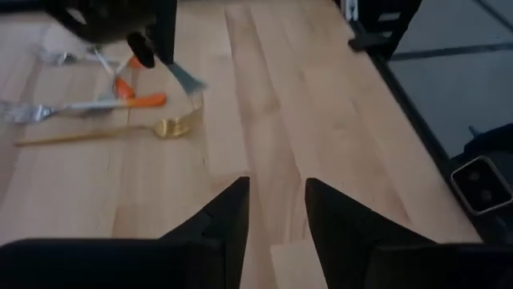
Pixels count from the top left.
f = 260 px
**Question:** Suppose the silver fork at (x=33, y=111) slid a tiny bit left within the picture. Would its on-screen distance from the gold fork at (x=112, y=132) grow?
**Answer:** yes

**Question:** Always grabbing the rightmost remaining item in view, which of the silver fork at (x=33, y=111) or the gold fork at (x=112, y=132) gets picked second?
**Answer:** the silver fork

